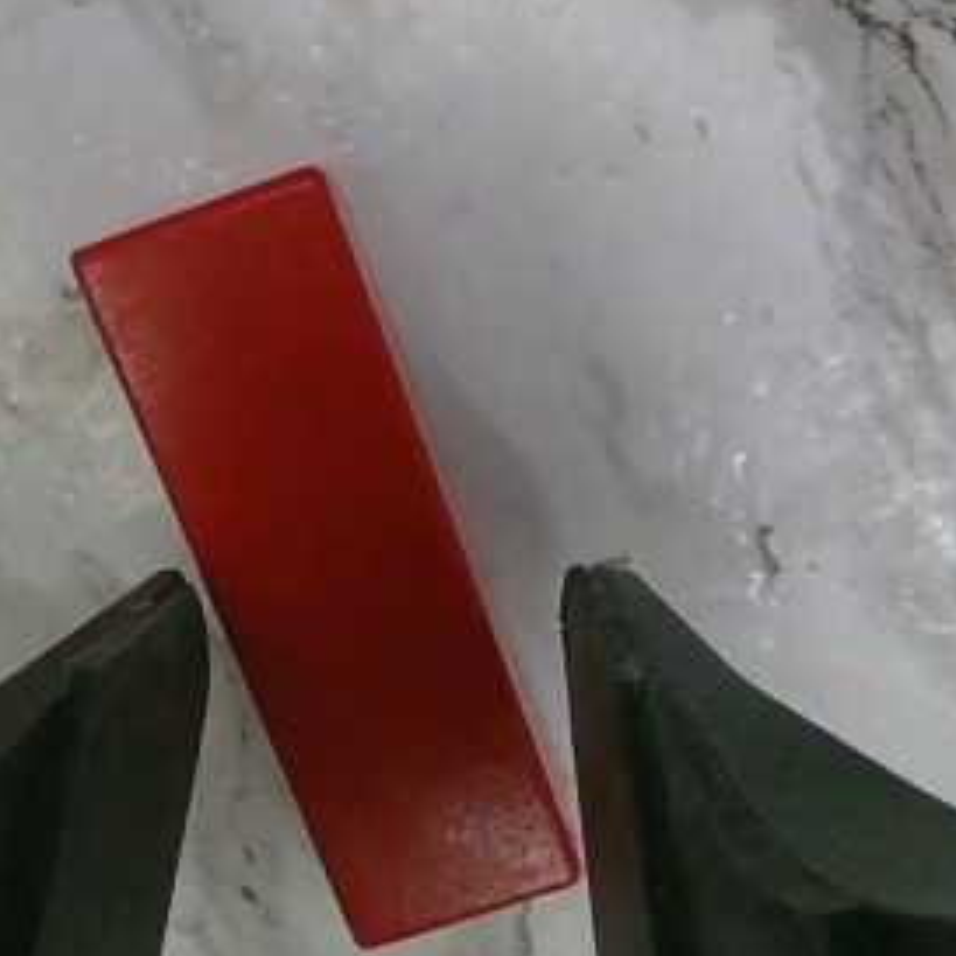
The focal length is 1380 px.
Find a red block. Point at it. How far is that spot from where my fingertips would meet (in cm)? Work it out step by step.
Where the fingertips would meet: pixel (383, 599), depth ≈ 14.9 cm
Red block: pixel (232, 306), depth ≈ 14.1 cm
Ahead = object depth − fingertip depth = 14.1 − 14.9 = -0.8 cm
Right of the fingertips ≈ -1.5 cm
Down from the fingertips ≈ -3.1 cm
Straight-line distance = √(ahead² + right² + down²) = √((-0.8)² + (-1.5)² + (-3.1)²) = 3.5 cm
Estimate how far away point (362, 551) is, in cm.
14.7
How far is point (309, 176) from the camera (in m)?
0.139
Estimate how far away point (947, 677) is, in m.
0.168
